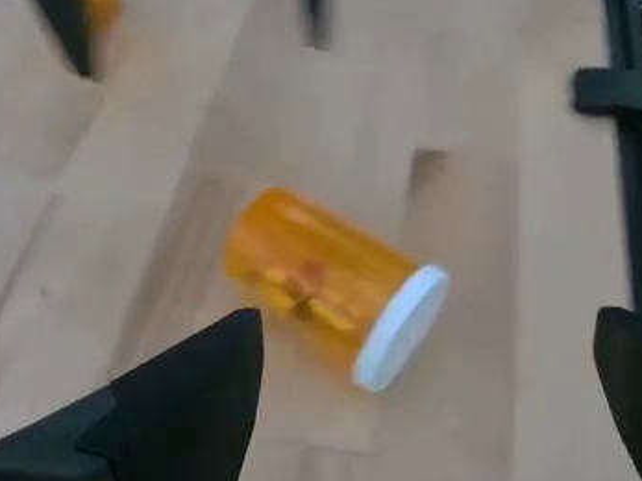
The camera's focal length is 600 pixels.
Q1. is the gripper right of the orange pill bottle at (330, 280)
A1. Yes.

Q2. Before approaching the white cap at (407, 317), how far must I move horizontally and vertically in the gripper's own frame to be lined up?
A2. It's 0.002 m left and 0.027 m down in the gripper's frame.

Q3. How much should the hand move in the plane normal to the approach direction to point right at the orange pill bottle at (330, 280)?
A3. Shift 0.025 m left and 0.022 m down.

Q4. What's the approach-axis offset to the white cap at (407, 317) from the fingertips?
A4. Approximately 0.059 m.

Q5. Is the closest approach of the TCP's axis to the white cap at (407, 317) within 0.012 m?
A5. No.

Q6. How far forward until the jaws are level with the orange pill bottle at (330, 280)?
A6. Estimated 0.074 m.

